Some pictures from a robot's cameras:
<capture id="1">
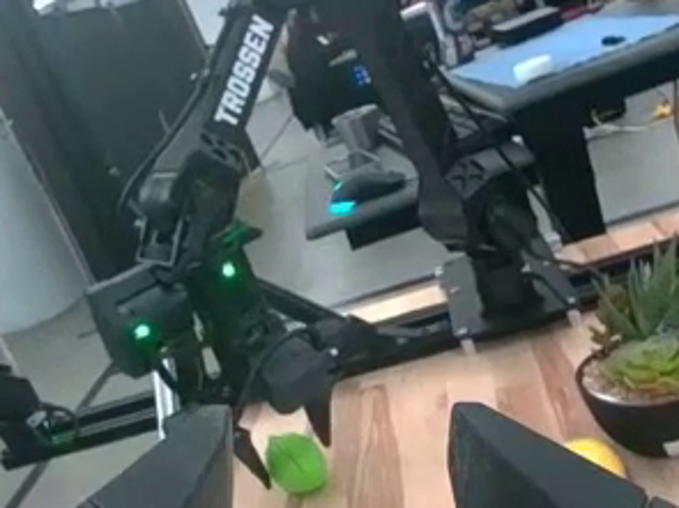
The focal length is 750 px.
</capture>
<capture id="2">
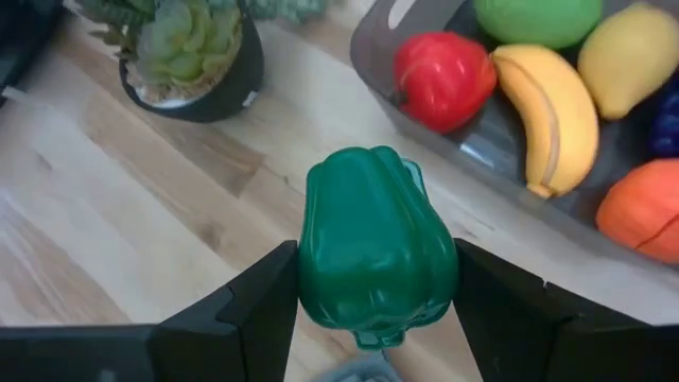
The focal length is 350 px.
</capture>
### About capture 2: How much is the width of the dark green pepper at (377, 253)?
Close to 4.1 cm.

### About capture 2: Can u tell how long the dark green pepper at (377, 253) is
About 5.9 cm, I think.

